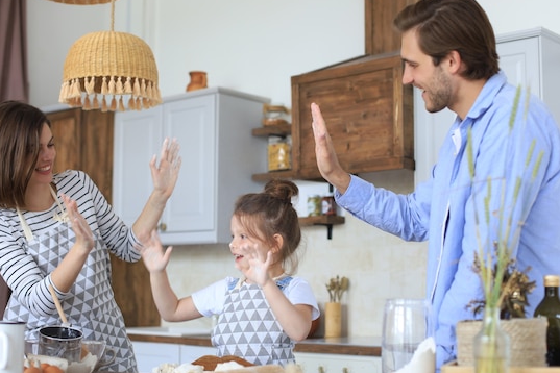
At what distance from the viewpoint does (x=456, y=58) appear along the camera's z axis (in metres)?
2.04

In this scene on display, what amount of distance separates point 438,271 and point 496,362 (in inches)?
22.8

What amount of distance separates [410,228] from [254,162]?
2809 mm

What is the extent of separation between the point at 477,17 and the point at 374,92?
2.27 metres

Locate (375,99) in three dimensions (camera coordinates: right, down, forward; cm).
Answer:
(47, -43, 429)

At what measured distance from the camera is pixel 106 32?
9.38ft

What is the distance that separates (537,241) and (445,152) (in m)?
0.33

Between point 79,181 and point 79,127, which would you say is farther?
point 79,127

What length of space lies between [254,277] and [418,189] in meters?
0.66

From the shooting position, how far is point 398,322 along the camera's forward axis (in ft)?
5.20

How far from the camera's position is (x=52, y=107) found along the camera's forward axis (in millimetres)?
5625

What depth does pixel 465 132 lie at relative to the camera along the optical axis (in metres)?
1.98

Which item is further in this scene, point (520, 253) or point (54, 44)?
point (54, 44)

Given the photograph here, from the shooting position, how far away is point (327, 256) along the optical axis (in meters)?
4.83

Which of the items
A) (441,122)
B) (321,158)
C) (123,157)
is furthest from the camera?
(123,157)

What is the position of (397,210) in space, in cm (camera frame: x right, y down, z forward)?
(31, 6, 232)

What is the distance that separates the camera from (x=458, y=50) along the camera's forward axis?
204cm

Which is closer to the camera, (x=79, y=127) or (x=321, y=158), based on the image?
(x=321, y=158)

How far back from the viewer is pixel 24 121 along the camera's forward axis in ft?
8.23

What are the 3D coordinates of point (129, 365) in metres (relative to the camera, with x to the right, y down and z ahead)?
(-0.44, 0.52, 2.56)

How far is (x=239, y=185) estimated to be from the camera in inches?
197

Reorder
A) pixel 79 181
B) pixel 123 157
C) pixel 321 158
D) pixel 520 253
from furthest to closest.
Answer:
pixel 123 157 → pixel 79 181 → pixel 321 158 → pixel 520 253

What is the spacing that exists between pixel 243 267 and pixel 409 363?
2.50 ft
